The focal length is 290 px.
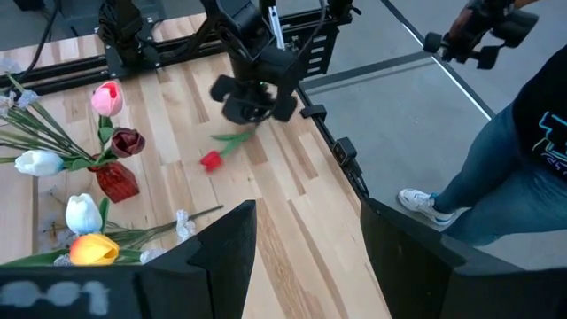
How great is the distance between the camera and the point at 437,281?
6.2 cm

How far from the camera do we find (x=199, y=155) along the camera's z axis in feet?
2.09

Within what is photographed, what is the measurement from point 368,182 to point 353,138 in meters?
0.29

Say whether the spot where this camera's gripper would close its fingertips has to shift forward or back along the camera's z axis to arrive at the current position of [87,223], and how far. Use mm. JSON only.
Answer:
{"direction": "forward", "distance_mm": 191}

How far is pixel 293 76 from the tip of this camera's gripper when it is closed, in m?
0.46

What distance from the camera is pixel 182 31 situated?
831mm

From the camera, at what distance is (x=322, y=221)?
579mm

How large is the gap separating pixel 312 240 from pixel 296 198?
0.299 feet

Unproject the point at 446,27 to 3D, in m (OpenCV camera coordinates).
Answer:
(1.330, -1.119, 2.351)

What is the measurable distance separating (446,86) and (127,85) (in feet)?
6.69

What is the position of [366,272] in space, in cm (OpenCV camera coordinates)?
(15.2, 20.6, 53.5)

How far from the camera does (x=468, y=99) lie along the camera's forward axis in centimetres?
196.1

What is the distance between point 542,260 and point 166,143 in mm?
1794

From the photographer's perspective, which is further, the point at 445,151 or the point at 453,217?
the point at 445,151

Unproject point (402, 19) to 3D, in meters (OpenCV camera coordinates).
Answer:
(0.977, -1.192, 2.370)

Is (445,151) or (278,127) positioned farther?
(445,151)

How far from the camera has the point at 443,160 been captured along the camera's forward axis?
5.561ft

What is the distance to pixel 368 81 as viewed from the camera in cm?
197.7

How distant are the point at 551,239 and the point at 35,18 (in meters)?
3.49

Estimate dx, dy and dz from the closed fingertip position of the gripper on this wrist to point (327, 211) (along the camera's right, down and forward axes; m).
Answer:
(0.076, 0.082, 0.480)

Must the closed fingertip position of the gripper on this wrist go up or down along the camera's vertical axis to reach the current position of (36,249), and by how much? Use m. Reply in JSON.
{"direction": "down", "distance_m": 0.100}

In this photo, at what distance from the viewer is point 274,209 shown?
1.920 feet

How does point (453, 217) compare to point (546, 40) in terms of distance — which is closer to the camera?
point (453, 217)

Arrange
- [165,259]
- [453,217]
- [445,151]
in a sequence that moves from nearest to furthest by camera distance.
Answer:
[165,259], [453,217], [445,151]

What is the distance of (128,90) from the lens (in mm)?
714

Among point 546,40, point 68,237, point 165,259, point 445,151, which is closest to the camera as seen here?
point 165,259

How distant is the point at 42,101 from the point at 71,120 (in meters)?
0.10
